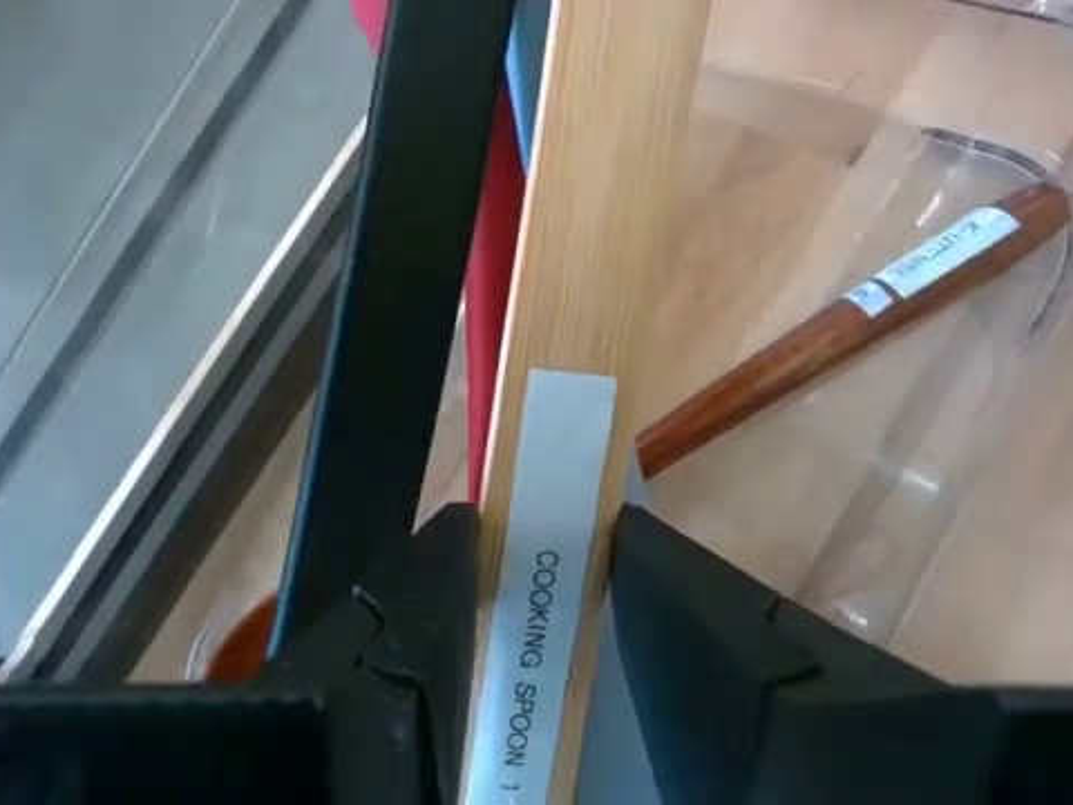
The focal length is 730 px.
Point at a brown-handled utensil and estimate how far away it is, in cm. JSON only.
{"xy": [832, 336], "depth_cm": 15.9}
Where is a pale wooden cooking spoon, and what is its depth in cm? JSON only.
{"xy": [597, 247], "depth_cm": 9.0}
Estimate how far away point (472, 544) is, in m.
0.10
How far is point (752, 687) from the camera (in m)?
0.06
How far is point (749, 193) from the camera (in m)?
0.17
